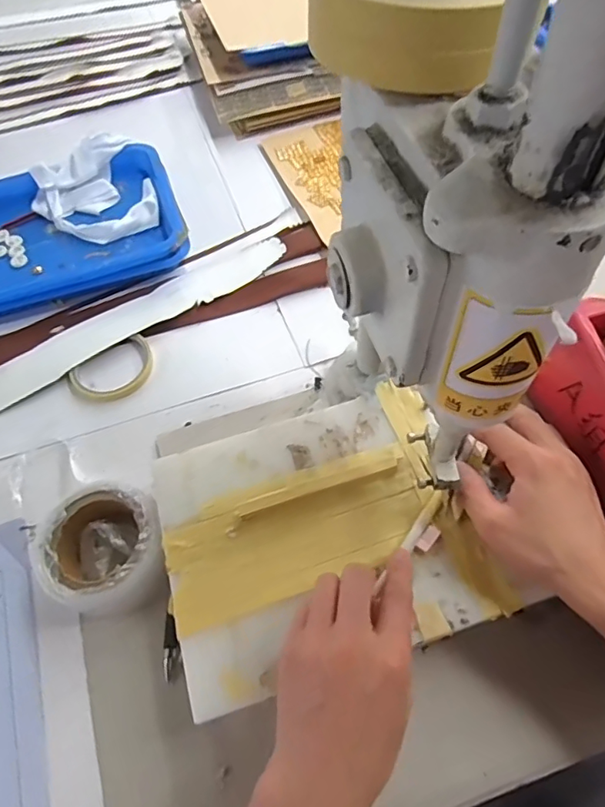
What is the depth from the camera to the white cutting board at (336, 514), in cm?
39.8
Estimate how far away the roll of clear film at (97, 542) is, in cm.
43.8
